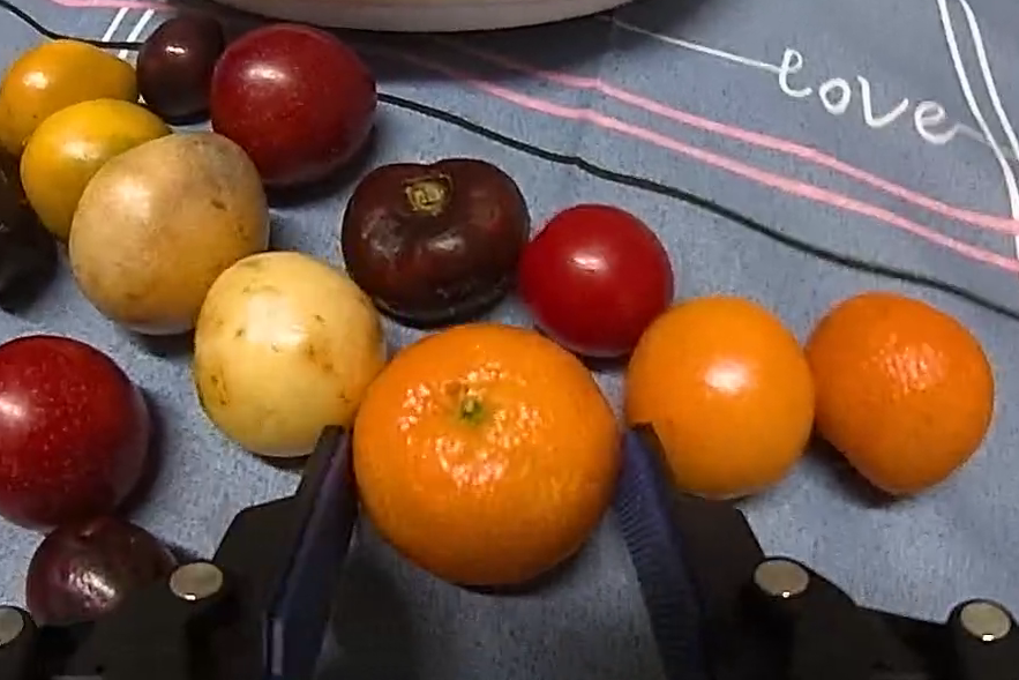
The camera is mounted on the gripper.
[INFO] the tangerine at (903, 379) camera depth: 11.4 cm
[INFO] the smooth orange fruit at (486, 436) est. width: 4.3 cm
